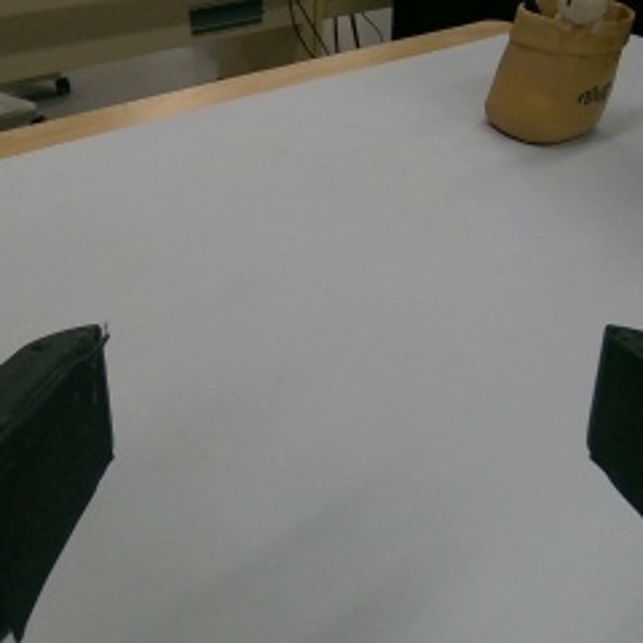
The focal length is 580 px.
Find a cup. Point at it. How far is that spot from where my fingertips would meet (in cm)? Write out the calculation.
Where the fingertips would meet: at (339, 359), depth ≈ 11.4 cm
Cup: at (555, 81), depth ≈ 37.3 cm
Forward = object depth − fingertip depth = 37.3 − 11.4 = 25.9 cm
Right of the fingertips ≈ 16.2 cm
Down from the fingertips ≈ -16.2 cm
Distance = √(forward² + right² + down²) = √(25.9² + 16.2² + (-16.2)²) = 34.6 cm
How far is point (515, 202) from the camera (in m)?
0.34
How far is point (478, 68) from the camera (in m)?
0.52
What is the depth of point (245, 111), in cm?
44.5
